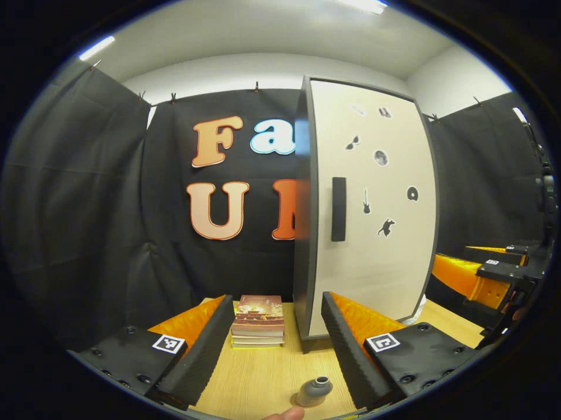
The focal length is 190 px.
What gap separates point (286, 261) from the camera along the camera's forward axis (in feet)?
3.007

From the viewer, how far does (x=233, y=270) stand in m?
0.926

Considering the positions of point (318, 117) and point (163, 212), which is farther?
point (163, 212)

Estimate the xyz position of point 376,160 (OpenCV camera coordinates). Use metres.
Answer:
(0.240, -0.141, 0.415)

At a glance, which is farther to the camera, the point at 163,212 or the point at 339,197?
the point at 163,212

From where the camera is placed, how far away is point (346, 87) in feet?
1.338

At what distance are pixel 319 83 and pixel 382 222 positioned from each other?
1.523ft

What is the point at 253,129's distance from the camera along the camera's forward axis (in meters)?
0.972

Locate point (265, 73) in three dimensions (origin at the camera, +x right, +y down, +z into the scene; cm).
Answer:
(-10.8, -109.2, 99.0)

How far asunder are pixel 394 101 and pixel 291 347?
99.9 centimetres

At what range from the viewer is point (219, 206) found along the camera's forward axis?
93.7 cm

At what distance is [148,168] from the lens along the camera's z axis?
850 mm

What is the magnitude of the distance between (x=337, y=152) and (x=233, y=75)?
3.857ft

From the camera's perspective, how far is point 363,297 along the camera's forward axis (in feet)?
1.382

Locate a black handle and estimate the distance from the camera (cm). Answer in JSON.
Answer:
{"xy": [338, 208], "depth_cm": 39.6}

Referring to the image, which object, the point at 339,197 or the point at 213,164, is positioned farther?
the point at 213,164

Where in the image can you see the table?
[266,379]

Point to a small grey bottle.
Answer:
[314, 391]

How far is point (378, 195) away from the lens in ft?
1.368

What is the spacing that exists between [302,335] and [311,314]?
0.098 metres

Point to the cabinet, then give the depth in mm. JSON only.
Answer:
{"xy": [370, 233], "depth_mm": 419}
